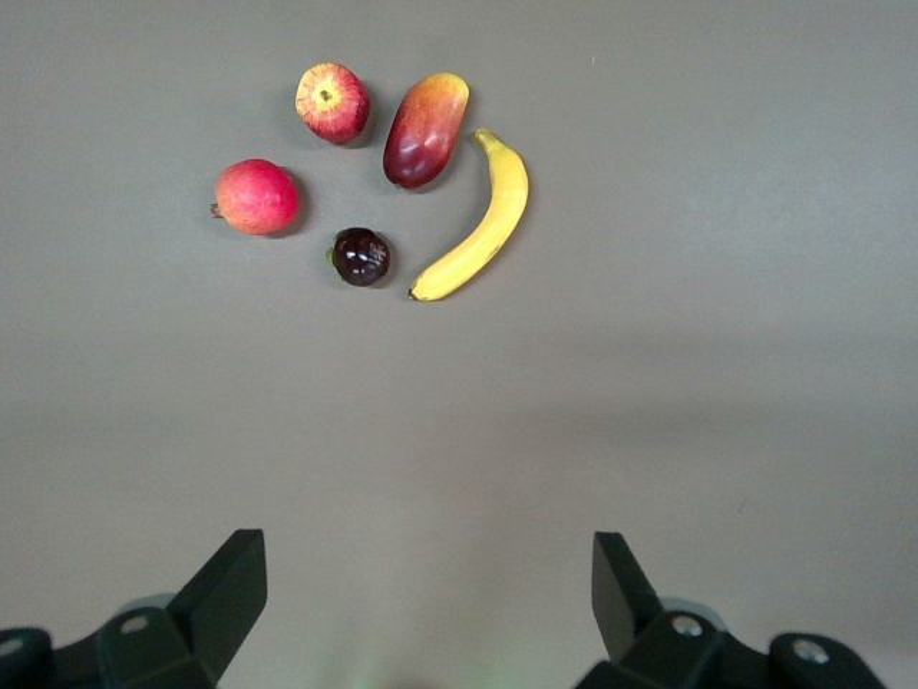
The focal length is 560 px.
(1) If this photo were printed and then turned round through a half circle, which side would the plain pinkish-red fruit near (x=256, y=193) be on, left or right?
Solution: right
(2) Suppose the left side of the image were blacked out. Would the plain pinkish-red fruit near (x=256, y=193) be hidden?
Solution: yes
